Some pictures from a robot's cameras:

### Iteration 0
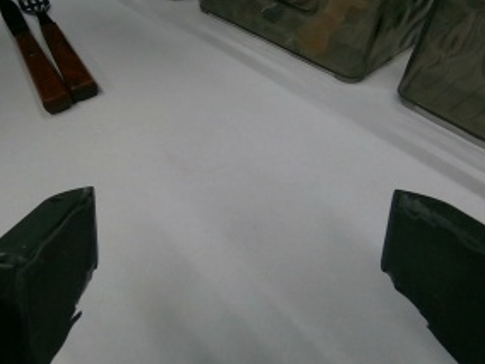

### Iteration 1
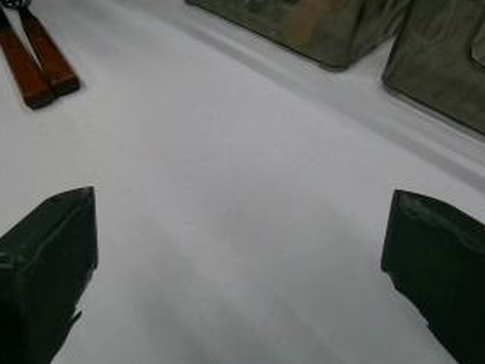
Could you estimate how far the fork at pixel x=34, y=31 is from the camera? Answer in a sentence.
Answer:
The depth is 24.4 centimetres.
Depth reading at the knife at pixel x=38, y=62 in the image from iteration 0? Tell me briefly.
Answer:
Looks like 22.9 centimetres.
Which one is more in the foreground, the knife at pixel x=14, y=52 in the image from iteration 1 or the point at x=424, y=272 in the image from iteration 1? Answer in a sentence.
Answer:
That would be the point at x=424, y=272 in the image from iteration 1.
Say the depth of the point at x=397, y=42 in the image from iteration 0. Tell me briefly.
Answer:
23.0 centimetres, roughly.
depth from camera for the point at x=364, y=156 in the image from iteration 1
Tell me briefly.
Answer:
About 17.9 centimetres from the camera.
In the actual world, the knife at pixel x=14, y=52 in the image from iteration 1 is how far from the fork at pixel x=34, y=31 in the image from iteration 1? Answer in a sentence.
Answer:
The distance is about 2.7 centimetres.
